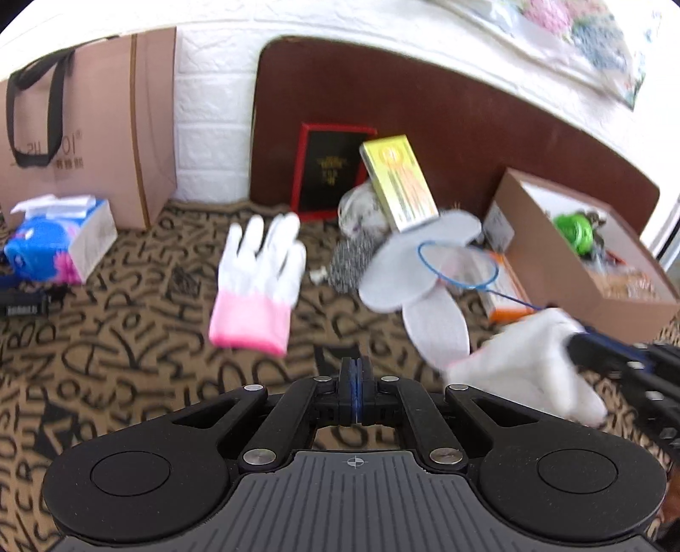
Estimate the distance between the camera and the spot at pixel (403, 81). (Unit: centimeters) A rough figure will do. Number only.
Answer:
34
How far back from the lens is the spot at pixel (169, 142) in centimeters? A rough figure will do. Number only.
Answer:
35
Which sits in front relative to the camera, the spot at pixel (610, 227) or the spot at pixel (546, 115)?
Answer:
spot at pixel (546, 115)
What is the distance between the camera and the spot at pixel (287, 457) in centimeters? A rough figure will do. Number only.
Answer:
6
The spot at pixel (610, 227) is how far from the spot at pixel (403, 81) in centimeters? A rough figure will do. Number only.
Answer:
49
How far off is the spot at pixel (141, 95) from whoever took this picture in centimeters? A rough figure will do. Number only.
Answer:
24
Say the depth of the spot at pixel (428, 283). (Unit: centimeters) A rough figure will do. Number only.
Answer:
35
